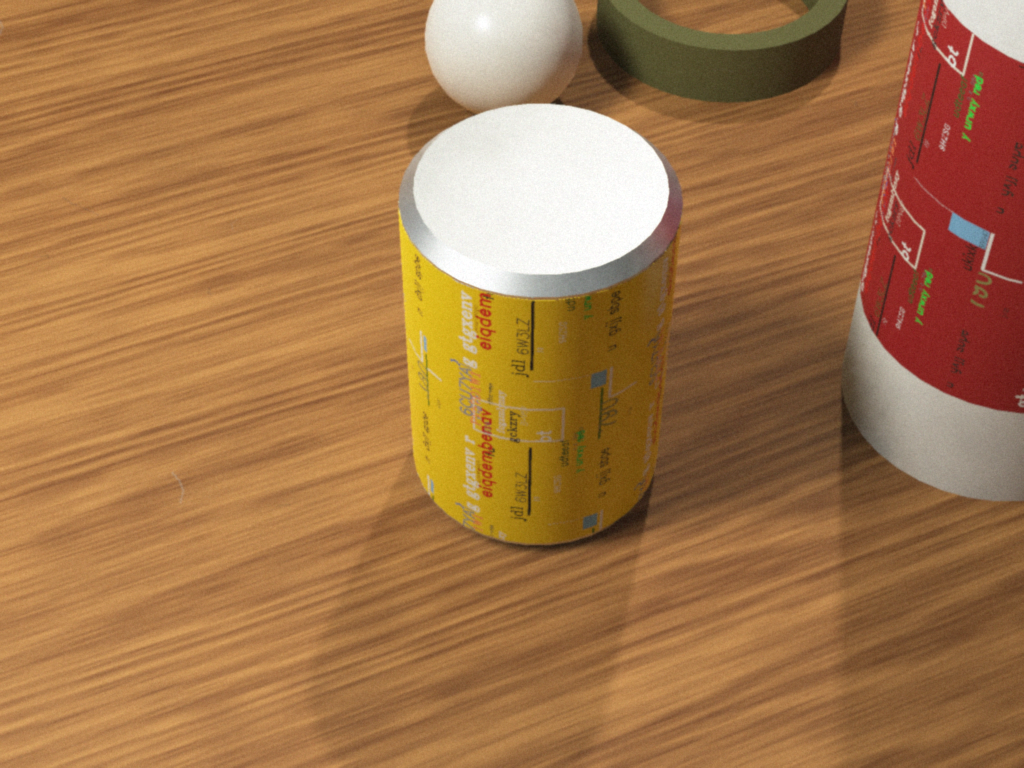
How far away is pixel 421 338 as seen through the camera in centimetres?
46.2

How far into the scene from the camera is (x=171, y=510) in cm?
51.4

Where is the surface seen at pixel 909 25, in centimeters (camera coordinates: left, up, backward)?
(-15.5, 14.0, -67.5)

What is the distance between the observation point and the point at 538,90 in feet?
1.99

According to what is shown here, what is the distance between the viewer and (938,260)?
0.47m

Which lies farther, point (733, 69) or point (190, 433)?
point (733, 69)

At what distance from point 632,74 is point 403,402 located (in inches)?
7.18

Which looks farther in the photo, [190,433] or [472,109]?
[472,109]

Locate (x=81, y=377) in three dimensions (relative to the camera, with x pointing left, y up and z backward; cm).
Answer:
(13.7, 0.2, -55.0)

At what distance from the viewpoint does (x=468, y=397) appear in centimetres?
46.1

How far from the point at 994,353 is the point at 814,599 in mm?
86

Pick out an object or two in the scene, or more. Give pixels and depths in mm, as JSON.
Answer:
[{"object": "can", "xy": [538, 318], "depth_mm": 431}]

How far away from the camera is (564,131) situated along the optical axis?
0.46m

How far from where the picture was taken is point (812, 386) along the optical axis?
54.8 cm

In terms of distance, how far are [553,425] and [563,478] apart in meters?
0.02

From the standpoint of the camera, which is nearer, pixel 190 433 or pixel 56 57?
pixel 190 433

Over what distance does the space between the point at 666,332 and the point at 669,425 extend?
73 mm

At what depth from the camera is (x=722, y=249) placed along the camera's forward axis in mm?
590
